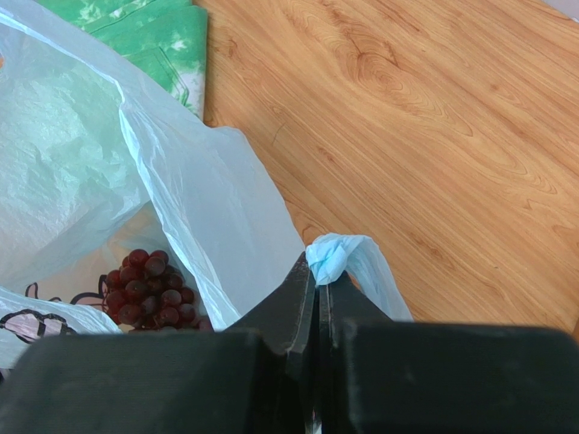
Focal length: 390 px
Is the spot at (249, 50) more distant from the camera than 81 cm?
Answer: Nope
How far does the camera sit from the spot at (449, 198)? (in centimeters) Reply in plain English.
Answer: Relative to the camera, the spot at (449, 198) sits at a depth of 37.6 cm.
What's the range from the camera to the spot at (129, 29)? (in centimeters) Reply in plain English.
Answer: The spot at (129, 29) lies at roughly 49.4 cm from the camera.
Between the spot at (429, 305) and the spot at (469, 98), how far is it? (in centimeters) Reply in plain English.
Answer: The estimated distance from the spot at (429, 305) to the spot at (469, 98) is 21.3 cm.
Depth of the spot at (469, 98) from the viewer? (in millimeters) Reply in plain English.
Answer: The depth of the spot at (469, 98) is 382 mm.
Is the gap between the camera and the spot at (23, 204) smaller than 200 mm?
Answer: Nope
